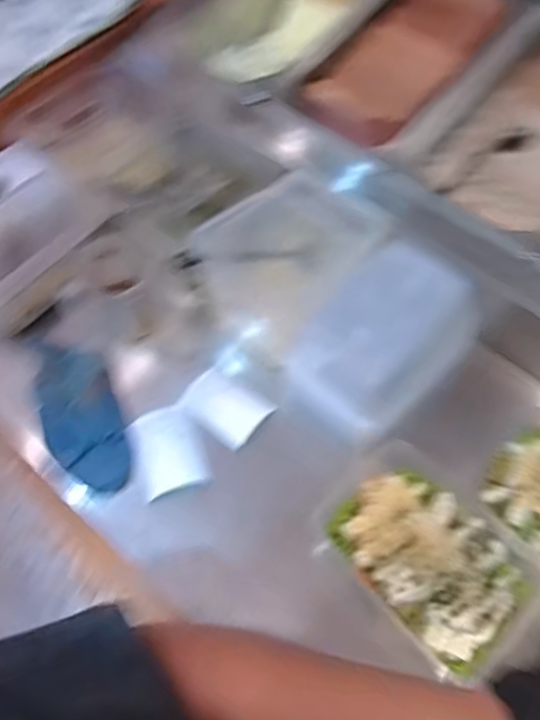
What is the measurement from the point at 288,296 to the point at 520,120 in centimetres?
33.0

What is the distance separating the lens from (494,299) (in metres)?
0.597

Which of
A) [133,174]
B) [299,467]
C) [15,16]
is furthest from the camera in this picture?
[15,16]

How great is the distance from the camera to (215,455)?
611mm

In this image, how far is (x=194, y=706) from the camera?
1.064 ft

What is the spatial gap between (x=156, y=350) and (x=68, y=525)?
813mm

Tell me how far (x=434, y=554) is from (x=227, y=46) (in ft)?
2.127

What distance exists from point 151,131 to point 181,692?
1.821ft

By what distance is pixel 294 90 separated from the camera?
697mm

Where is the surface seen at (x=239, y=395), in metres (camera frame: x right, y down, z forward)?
(-0.030, 0.034, 0.626)

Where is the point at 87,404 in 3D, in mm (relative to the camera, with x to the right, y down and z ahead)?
(-176, 42, 622)

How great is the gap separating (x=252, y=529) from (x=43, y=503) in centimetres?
91.7

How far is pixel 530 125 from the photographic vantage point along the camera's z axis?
26.93 inches

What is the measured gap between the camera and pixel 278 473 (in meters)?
0.606

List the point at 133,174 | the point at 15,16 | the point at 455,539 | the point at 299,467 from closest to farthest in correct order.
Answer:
1. the point at 455,539
2. the point at 299,467
3. the point at 133,174
4. the point at 15,16

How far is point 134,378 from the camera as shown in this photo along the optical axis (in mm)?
683

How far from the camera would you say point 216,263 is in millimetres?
605

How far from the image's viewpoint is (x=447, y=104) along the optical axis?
0.647m

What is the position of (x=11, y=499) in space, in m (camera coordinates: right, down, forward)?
(-0.542, 0.290, 1.362)

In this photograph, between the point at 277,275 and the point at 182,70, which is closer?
the point at 277,275

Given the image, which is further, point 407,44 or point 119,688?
point 407,44

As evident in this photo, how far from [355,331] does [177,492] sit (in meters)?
0.222

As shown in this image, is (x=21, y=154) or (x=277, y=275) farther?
(x=21, y=154)
